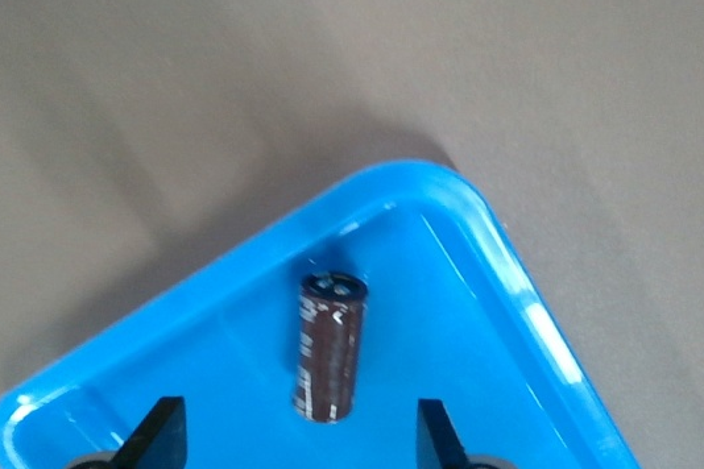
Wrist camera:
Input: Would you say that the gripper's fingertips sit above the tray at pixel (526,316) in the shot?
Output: no
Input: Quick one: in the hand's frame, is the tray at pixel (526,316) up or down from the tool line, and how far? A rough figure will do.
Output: up: 3 centimeters
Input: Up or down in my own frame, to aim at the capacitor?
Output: up
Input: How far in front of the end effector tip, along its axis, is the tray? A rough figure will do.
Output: 4 centimeters
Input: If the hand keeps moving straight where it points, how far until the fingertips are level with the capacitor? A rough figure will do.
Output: 5 centimeters
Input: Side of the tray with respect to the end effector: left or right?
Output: right
